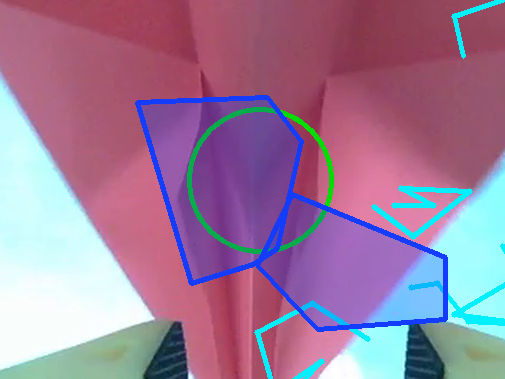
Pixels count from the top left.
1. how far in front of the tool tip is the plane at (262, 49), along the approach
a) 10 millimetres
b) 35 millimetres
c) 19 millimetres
b
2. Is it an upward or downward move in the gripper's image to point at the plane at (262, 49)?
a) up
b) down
a
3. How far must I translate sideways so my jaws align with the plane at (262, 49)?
6 millimetres to the left.
